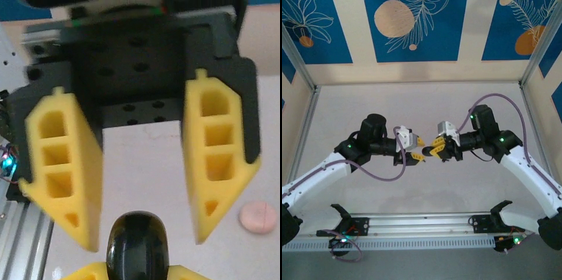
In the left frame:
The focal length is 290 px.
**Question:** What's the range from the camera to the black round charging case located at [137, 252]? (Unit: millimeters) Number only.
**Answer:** 84

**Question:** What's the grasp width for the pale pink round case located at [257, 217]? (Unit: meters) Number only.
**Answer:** 0.052

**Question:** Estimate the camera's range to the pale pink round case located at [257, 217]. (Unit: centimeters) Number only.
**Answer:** 40.0

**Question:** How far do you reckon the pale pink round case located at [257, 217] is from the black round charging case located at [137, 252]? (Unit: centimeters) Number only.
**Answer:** 36.1

